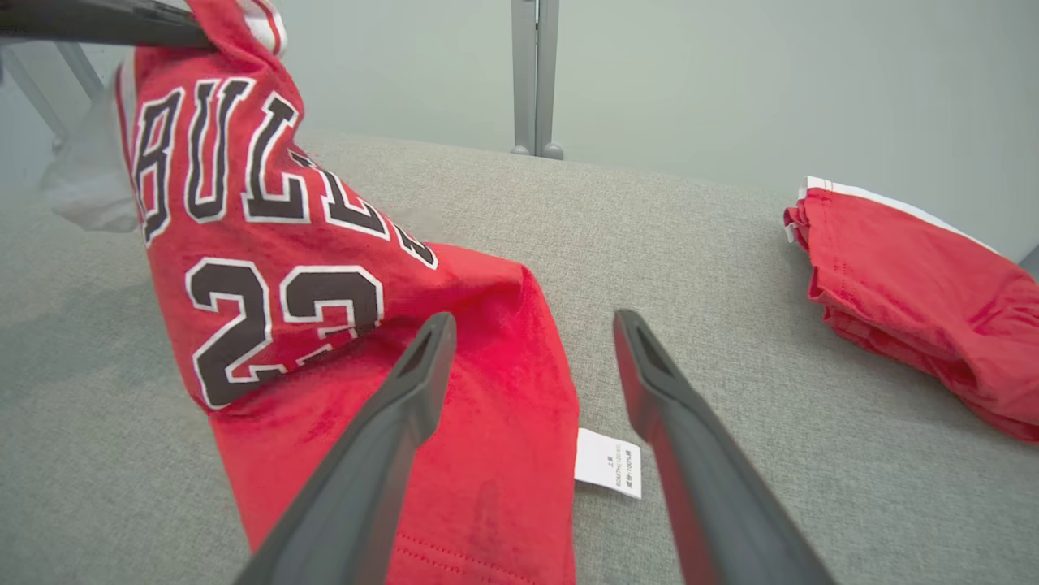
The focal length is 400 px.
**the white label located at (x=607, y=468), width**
My estimate is 3.1 cm.

